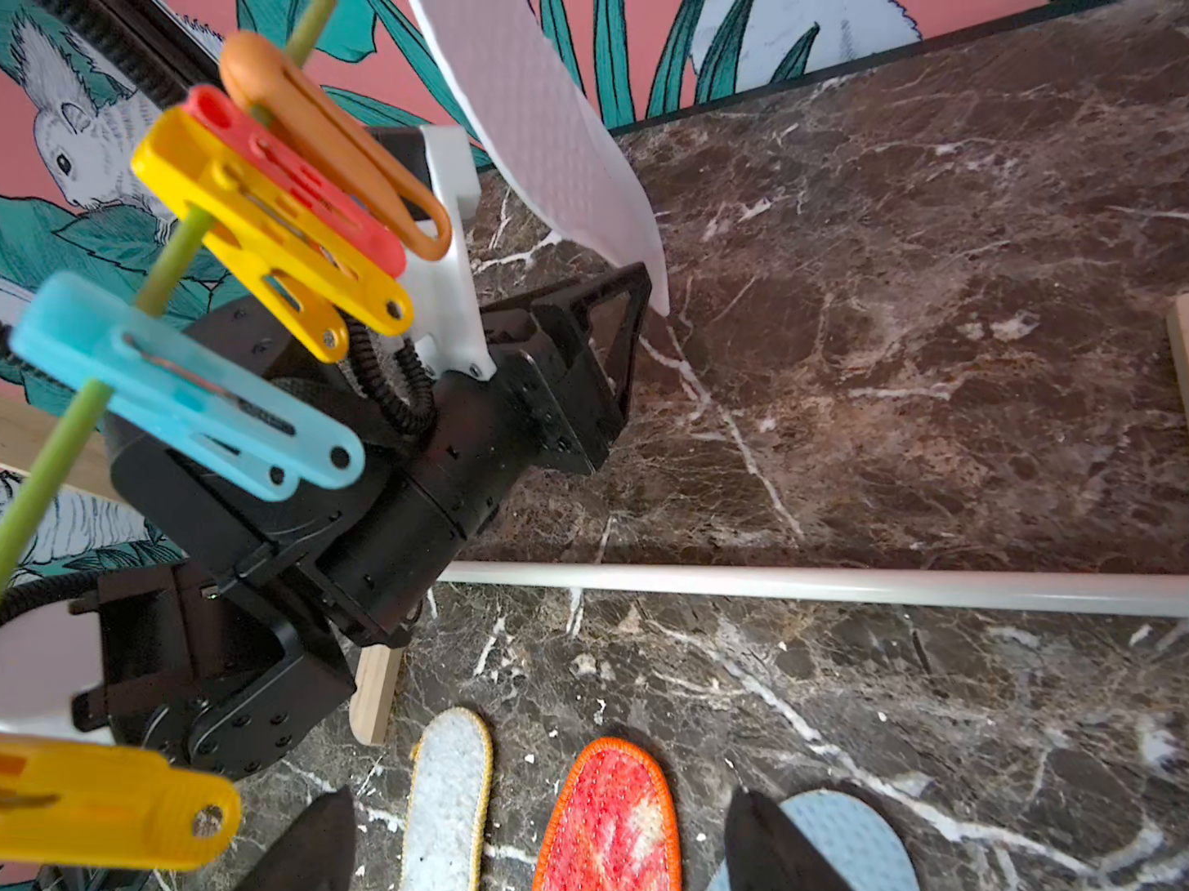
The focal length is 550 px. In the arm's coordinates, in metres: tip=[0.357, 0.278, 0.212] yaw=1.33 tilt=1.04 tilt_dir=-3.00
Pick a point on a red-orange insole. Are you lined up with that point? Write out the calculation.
Red-orange insole: at (609, 869)
Going straight down, the gripper lands at: (777, 807)
Error right in the picture ≈ -0.080 m
Error up in the picture ≈ -0.025 m
Picture right, in the arm's axes = (cos(yaw), sin(yaw)) = (cos(1.33), sin(1.33)) = (0.238, 0.971)
Picture up, in the arm's axes = (-sin(yaw), cos(yaw)) = (-0.971, 0.238)
Move = error right × picture right + error up × picture up = -0.080 × (0.238, 0.971) + (-0.025) × (-0.971, 0.238) = (0.005, -0.084) m
New position = tip + move = (0.357, 0.278) + (0.005, -0.084) = (0.362, 0.194) m
Distance to move = √(0.005² + (-0.084)²) = 0.084 m
Lined up (within 0.02 m)? 0.084 ≥ 0.02, so no
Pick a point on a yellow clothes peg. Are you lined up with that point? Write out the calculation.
Yellow clothes peg: at (304, 270)
Going straight down, the gripper lands at: (777, 807)
Error right in the picture ≈ -0.030 m
Error up in the picture ≈ 0.098 m
Picture right, in the arm's axes = (cos(yaw), sin(yaw)) = (cos(1.33), sin(1.33)) = (0.238, 0.971)
Picture up, in the arm's axes = (-sin(yaw), cos(yaw)) = (-0.971, 0.238)
Move = error right × picture right + error up × picture up = -0.030 × (0.238, 0.971) + 0.098 × (-0.971, 0.238) = (-0.102, -0.006) m
New position = tip + move = (0.357, 0.278) + (-0.102, -0.006) = (0.255, 0.272) m
Distance to move = √((-0.102)² + (-0.006)²) = 0.102 m
Lined up (within 0.02 m)? 0.102 ≥ 0.02, so no
